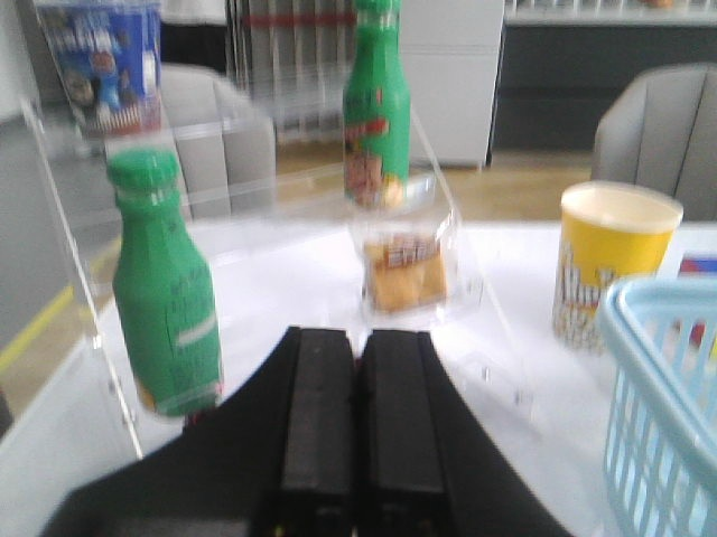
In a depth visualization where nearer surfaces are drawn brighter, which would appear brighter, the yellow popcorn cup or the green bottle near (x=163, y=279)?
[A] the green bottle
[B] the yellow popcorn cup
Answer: [A] the green bottle
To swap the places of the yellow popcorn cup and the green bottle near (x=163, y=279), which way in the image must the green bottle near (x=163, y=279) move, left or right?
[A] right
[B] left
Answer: [A] right
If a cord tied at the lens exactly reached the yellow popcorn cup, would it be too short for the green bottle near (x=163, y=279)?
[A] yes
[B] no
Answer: [B] no
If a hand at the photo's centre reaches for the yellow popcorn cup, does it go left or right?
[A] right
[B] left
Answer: [A] right
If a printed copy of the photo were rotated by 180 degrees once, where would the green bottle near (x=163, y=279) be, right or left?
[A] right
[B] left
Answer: [A] right
